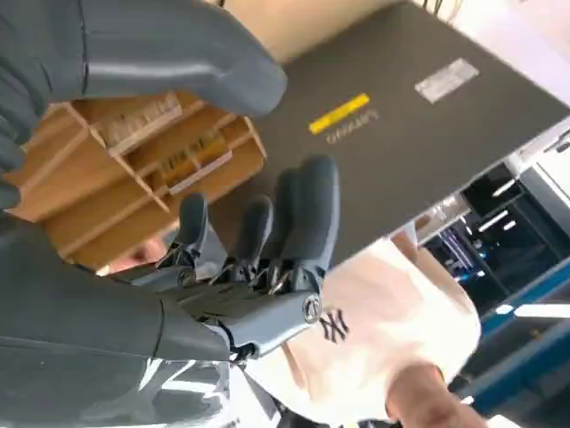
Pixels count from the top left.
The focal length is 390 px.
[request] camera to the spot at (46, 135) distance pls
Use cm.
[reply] 26 centimetres
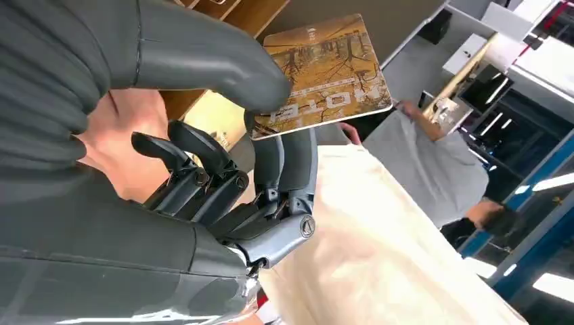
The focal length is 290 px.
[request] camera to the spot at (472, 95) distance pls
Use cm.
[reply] 275 centimetres
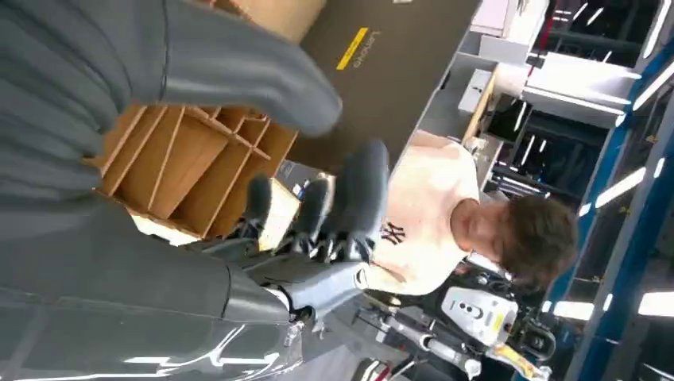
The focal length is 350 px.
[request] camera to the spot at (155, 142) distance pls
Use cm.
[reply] 30 centimetres
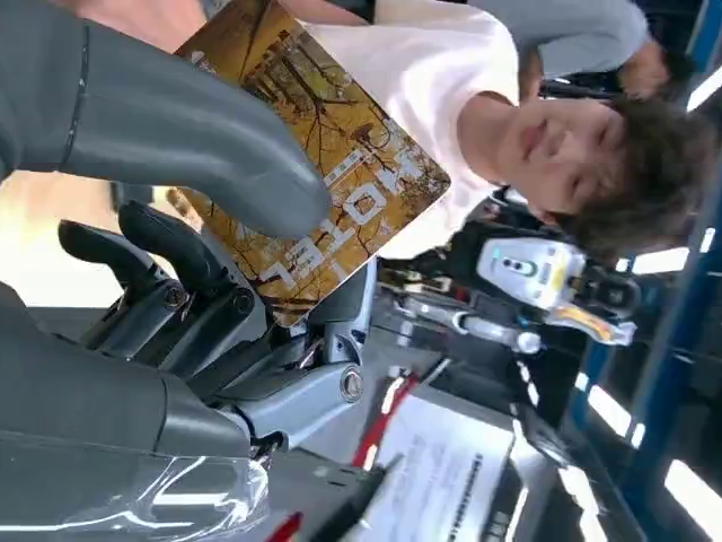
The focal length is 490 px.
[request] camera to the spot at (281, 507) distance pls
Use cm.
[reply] 133 centimetres
